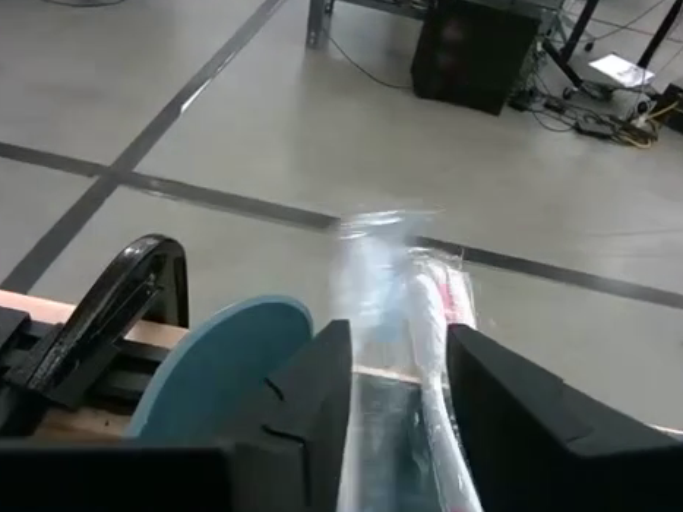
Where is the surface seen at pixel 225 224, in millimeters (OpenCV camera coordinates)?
(-353, -96, 1466)

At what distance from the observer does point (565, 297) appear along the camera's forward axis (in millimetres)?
1486

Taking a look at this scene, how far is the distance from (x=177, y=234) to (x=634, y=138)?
232.2 cm

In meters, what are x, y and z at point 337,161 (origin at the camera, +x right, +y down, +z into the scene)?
(-0.016, -0.358, 1.806)

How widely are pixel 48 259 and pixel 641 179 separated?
235.1cm

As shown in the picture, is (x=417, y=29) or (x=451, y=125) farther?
(x=417, y=29)

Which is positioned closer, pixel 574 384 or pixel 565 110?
pixel 574 384

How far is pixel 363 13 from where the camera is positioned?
9.773 ft

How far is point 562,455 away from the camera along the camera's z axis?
0.057 meters

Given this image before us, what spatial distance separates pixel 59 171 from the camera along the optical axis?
4.954 ft

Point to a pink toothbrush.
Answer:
(438,307)

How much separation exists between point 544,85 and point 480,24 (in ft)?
2.562

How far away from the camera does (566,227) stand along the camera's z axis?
5.763ft

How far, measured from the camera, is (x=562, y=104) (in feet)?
8.224

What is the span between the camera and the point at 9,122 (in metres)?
1.648

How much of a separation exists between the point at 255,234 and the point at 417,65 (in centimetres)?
135.3

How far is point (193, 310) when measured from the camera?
4.008 ft
